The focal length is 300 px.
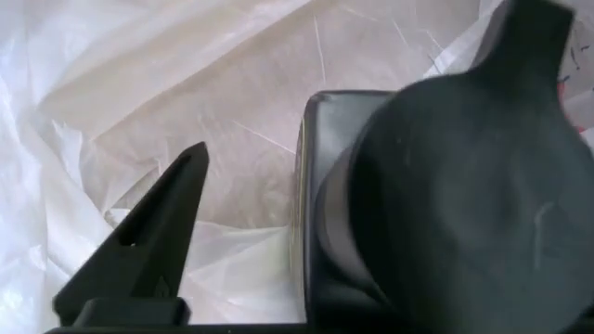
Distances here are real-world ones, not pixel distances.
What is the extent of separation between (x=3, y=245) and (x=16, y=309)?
32 millimetres

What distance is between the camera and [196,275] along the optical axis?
16.4 centimetres

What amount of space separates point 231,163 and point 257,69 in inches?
2.26

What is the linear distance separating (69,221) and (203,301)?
8.0 cm

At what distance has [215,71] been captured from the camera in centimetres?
17.2

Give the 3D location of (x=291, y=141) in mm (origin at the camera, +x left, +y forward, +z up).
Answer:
(3, 176, 14)

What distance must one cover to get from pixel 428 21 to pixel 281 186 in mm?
139

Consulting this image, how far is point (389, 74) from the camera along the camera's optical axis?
187mm

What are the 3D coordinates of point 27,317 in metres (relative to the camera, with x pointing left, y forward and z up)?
(0.133, 0.147, -0.075)

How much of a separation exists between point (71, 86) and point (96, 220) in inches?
2.62

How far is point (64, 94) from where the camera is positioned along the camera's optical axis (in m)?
0.142

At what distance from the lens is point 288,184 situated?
0.569 feet

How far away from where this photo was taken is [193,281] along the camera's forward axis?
0.538 ft

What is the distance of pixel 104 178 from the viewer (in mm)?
158

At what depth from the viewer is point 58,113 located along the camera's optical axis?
5.75 inches

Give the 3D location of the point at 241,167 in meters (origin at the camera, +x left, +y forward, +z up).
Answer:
(0.031, 0.171, -0.001)

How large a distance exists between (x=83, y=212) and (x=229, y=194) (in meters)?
0.074

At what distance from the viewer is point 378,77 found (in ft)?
0.610
